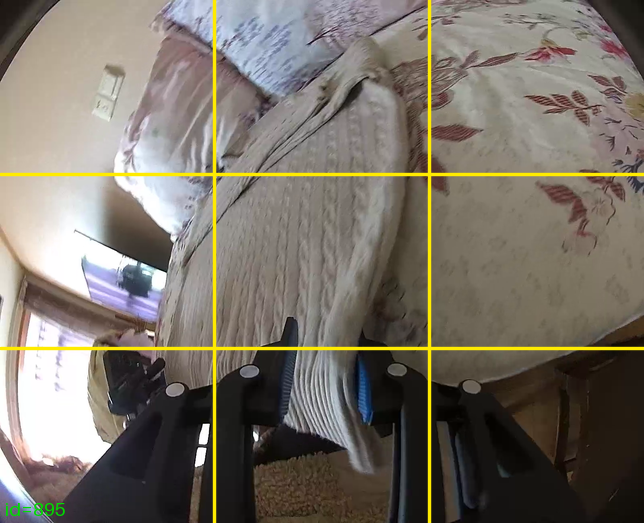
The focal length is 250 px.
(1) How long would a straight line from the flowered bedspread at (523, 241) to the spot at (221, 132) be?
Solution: 525 mm
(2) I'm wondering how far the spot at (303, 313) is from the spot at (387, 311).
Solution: 58 mm
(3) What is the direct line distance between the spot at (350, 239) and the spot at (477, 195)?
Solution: 79 mm
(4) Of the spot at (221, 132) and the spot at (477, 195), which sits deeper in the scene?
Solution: The spot at (221, 132)
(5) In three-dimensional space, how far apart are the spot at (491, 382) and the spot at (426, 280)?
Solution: 59 mm
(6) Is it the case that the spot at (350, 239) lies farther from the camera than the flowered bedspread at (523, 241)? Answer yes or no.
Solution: Yes
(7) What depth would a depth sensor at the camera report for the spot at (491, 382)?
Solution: 74 mm
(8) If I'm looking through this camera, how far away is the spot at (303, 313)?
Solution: 157 mm
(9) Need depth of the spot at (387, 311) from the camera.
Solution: 121 mm
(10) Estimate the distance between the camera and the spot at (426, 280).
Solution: 113 mm
